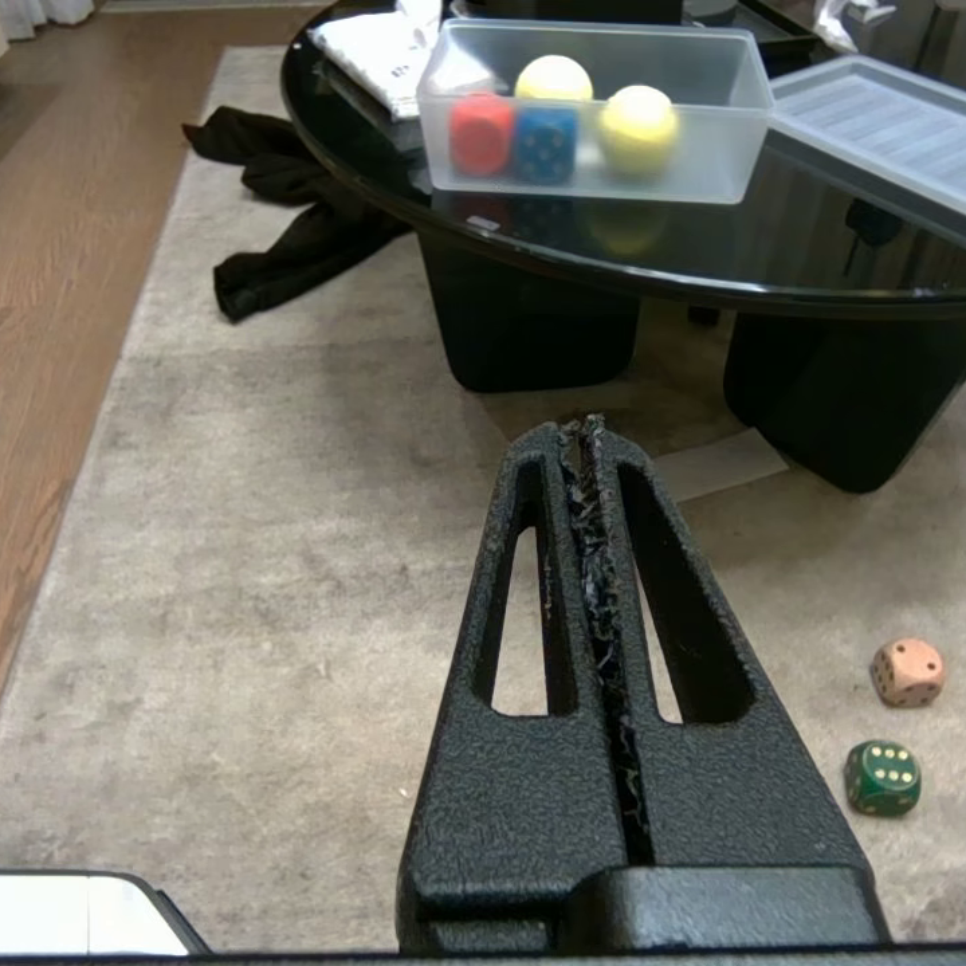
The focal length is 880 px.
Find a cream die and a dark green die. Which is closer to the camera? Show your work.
Cream die: pixel (906, 674), depth ≈ 79.7 cm
Dark green die: pixel (882, 780), depth ≈ 71.6 cm
Comparison: 71.6 < 79.7
Closer to the camera: dark green die
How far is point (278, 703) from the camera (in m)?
0.82
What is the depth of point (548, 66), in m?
0.70
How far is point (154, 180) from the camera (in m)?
1.59
